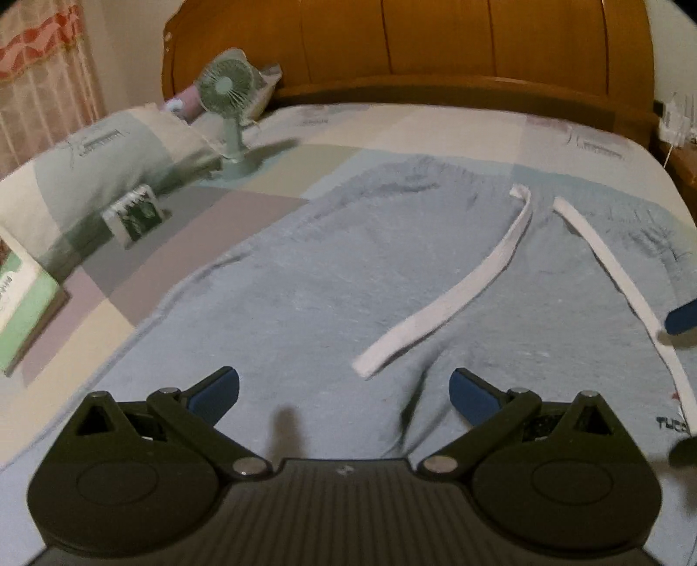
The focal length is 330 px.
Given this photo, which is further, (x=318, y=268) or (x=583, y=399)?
(x=318, y=268)

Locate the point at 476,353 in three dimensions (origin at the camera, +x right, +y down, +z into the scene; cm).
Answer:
(7.5, 3.5, 17.1)

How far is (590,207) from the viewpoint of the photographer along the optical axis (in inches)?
9.38

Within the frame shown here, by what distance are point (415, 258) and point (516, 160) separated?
0.261m

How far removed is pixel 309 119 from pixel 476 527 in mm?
780

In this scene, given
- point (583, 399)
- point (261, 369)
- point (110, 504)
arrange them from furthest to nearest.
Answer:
point (261, 369) > point (583, 399) > point (110, 504)

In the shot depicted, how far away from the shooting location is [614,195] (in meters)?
0.279

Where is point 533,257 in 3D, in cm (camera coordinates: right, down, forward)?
(15.0, -2.8, 22.5)

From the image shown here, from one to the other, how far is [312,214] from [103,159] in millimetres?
427

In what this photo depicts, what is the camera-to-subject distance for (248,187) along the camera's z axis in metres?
0.438

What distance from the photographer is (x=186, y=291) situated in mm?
265

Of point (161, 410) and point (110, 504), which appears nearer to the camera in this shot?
point (110, 504)

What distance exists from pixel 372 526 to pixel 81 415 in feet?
0.274

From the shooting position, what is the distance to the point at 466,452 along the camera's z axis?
0.065 meters

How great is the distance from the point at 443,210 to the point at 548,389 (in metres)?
0.194

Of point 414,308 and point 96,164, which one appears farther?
point 96,164

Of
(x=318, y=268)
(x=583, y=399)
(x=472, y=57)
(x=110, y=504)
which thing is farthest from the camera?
(x=472, y=57)

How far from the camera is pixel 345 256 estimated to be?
270mm

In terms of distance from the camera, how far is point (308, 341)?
0.703 ft

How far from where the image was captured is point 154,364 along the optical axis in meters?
0.221

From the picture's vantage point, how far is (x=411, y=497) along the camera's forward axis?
51mm

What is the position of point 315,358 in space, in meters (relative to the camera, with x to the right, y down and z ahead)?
(-0.019, 0.042, 0.205)

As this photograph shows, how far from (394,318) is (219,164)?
465 millimetres
